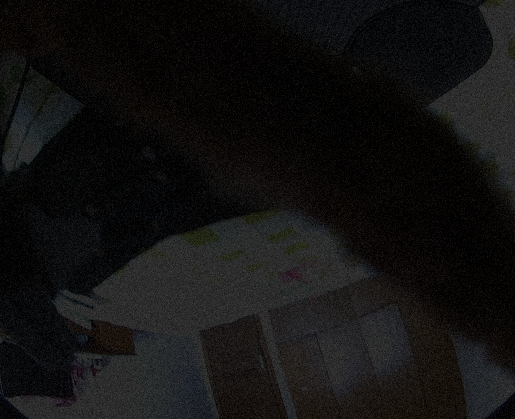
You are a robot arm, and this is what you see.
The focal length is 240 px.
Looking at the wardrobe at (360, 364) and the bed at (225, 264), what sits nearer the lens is the bed.
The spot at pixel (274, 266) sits 0.60 m from the camera.
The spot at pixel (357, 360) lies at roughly 1.65 m from the camera.
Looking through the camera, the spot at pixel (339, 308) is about 1.96 m away.
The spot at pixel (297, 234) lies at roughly 0.47 m from the camera.
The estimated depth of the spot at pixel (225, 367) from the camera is 2.40 m.
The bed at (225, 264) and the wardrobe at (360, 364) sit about 2.00 m from each other.
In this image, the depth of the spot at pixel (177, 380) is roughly 1.99 m.
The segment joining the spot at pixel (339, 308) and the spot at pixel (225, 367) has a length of 1.63 m.
